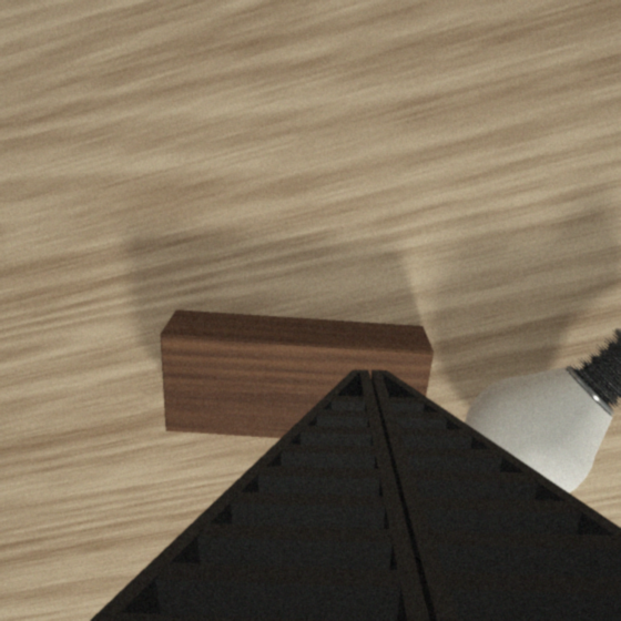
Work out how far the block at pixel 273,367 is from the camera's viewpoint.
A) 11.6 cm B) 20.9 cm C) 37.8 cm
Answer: B
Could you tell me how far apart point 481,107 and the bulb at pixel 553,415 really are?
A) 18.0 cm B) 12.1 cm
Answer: B
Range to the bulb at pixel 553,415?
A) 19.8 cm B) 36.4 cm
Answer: A
